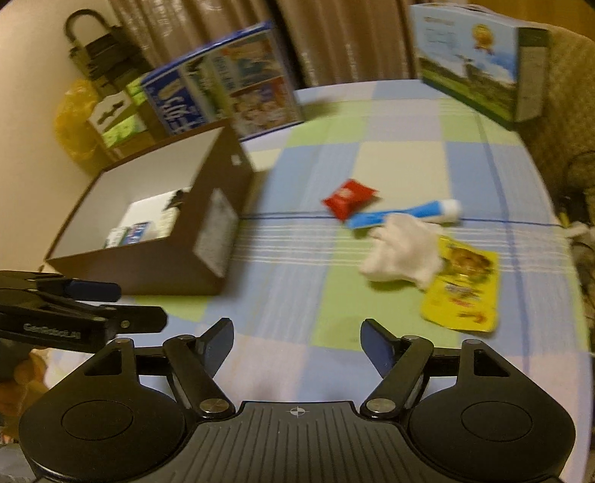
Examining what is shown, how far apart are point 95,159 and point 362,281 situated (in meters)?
1.788

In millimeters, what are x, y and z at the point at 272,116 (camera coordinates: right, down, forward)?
(-52, -257, 545)

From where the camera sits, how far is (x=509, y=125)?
0.373m

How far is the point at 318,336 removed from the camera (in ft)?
0.915

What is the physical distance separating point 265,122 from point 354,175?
25.1 centimetres

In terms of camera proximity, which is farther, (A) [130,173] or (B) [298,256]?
(A) [130,173]

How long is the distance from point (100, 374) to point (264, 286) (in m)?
0.279

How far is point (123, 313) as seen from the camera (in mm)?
154

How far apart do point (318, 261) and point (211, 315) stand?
0.486 ft

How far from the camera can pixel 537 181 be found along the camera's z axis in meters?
0.304

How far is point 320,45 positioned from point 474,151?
133.4 centimetres

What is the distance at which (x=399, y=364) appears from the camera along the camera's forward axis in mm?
74

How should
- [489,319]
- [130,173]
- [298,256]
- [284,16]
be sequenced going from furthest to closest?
1. [284,16]
2. [130,173]
3. [298,256]
4. [489,319]

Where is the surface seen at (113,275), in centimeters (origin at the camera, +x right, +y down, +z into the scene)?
(-26.7, 4.7, 34.9)

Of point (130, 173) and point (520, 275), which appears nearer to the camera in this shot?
point (520, 275)

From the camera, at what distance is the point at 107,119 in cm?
125.7

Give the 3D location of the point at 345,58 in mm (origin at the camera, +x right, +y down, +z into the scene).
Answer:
(263, -1009, 1314)

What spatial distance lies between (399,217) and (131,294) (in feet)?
1.326

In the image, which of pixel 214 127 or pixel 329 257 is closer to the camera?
pixel 329 257

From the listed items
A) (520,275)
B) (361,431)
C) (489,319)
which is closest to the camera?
(361,431)

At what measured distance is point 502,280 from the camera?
24.7 centimetres

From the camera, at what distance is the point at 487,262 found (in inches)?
10.24

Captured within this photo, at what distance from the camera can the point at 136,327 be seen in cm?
16.2
